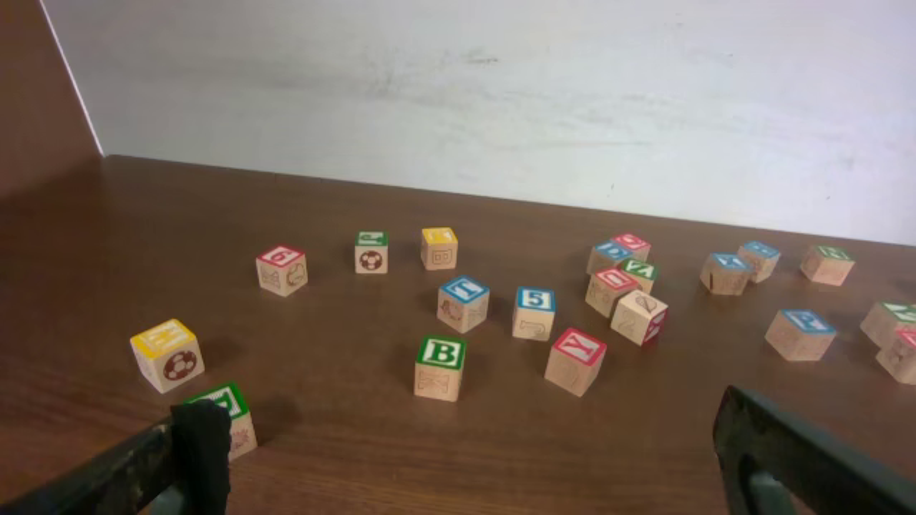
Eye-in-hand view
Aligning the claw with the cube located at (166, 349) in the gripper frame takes 18.8 centimeters to the left and 11.2 centimeters down.
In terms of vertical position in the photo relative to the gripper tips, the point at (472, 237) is further up.
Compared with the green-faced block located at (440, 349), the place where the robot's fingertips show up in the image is lower.
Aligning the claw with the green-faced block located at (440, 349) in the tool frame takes 1.2 centimeters to the left and 12.5 centimeters down.
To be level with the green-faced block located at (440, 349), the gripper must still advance 18.8 centimeters.
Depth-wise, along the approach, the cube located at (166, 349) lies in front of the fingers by 17.0 centimeters.
